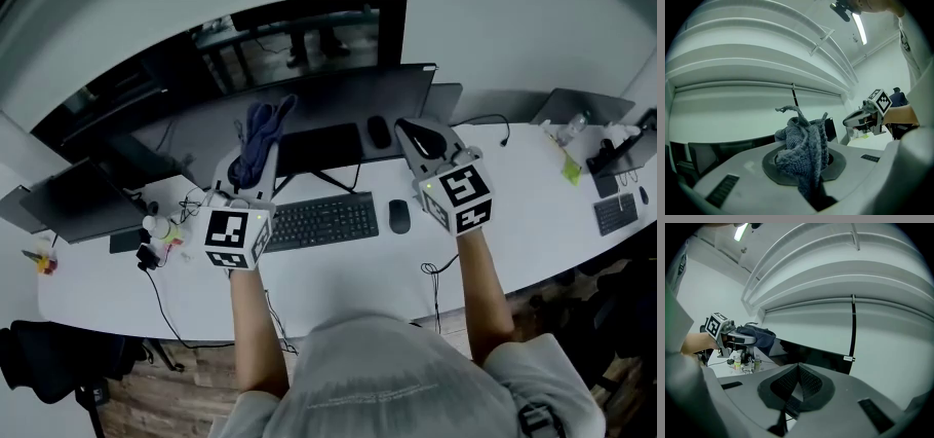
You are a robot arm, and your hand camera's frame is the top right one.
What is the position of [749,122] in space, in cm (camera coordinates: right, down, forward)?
(-42.5, 12.8, 44.1)

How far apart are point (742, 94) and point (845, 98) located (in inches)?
91.55

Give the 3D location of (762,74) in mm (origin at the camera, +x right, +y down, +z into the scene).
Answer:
(-373, -327, 541)

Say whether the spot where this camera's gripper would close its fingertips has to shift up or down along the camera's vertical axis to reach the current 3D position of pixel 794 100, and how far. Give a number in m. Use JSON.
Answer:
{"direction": "up", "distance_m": 0.136}

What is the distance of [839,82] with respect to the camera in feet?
4.829

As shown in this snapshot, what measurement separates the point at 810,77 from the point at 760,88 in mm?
643

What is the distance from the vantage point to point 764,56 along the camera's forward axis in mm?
518

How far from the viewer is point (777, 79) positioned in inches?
26.65

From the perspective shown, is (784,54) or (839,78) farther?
(839,78)

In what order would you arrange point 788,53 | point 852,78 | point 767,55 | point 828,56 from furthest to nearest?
point 852,78 > point 828,56 > point 788,53 > point 767,55

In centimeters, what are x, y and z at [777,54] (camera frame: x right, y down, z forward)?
(-24.4, -58.1, 55.7)

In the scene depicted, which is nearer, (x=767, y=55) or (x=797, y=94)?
(x=767, y=55)

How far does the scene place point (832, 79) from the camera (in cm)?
126.3

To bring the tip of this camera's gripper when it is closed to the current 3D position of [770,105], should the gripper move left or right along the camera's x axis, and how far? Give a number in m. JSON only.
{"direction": "left", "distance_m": 0.306}

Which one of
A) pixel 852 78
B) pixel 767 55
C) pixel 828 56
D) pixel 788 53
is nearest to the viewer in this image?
pixel 767 55

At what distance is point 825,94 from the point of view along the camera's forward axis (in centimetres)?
129.8

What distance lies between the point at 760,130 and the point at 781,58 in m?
0.788

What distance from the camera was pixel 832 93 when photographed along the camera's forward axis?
151.7 cm

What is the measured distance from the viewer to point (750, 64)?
406mm

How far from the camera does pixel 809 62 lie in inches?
30.71

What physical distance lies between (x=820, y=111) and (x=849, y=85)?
2146mm

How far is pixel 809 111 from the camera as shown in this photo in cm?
84.8

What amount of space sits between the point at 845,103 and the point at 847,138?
105.0 cm

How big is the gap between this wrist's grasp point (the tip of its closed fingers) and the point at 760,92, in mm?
667

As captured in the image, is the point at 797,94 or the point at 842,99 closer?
the point at 797,94

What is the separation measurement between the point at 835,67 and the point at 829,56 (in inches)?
11.91

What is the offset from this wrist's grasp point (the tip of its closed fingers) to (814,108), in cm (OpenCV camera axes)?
(21.2, -2.6, 82.5)
